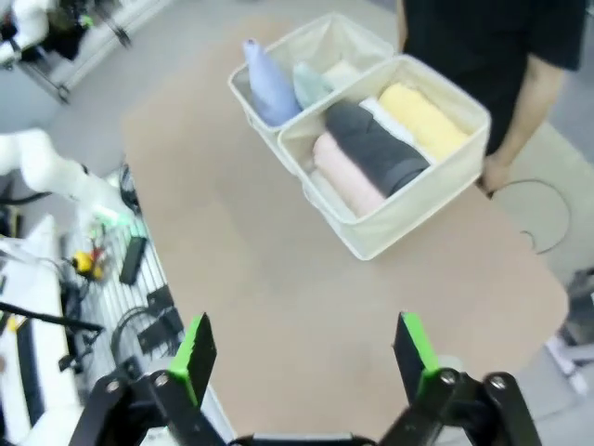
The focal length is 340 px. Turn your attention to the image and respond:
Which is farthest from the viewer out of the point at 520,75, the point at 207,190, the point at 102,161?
the point at 102,161

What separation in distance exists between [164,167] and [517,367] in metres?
0.873

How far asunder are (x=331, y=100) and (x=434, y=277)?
33.6 cm

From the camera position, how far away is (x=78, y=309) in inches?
35.91

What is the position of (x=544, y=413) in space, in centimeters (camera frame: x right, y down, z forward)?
(102.6, 75.5, 97.5)

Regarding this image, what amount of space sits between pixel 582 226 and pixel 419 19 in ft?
4.347

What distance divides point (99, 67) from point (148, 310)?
3896 millimetres

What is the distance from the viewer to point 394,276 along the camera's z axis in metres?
0.531

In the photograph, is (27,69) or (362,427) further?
(27,69)

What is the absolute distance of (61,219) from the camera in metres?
2.396

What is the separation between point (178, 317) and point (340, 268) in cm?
46.6

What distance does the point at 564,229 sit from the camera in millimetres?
1207

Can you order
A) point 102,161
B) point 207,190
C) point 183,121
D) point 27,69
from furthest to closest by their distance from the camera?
1. point 27,69
2. point 102,161
3. point 183,121
4. point 207,190

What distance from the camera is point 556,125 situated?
4.503ft

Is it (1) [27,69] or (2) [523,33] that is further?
(1) [27,69]

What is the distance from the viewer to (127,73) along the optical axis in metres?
2.879

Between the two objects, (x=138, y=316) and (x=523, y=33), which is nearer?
(x=523, y=33)

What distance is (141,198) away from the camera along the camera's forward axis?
802 millimetres

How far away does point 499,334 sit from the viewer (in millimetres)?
439

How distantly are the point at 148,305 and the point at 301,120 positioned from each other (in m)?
0.647

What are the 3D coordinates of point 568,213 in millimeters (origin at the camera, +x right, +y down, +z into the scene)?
(1280, -84, 1223)

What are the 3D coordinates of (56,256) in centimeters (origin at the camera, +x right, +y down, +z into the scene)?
(-88.2, 9.5, 101.0)

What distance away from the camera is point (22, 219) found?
277.6 cm
